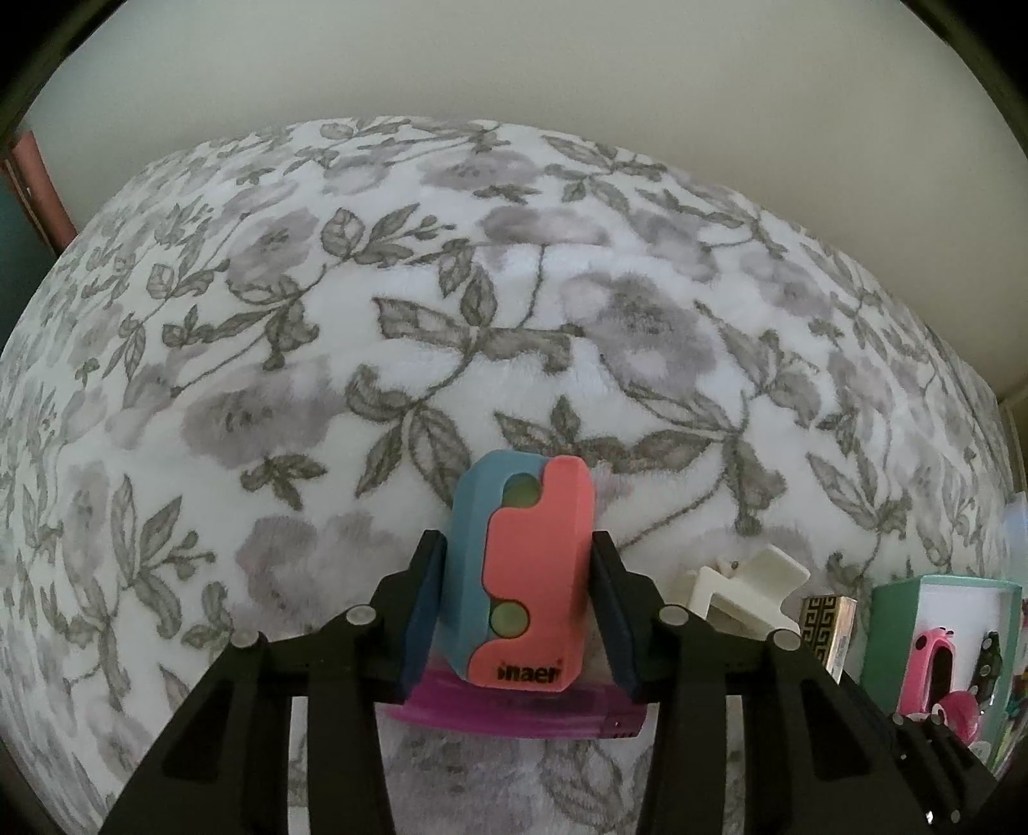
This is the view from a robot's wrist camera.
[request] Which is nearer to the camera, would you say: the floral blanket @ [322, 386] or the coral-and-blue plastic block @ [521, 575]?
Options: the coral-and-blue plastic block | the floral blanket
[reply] the coral-and-blue plastic block
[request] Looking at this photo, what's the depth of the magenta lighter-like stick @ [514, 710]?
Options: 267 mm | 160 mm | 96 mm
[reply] 96 mm
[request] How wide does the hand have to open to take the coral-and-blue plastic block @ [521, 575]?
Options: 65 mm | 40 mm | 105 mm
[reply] 40 mm
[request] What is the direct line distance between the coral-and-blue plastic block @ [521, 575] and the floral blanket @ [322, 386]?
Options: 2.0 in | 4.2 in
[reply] 4.2 in
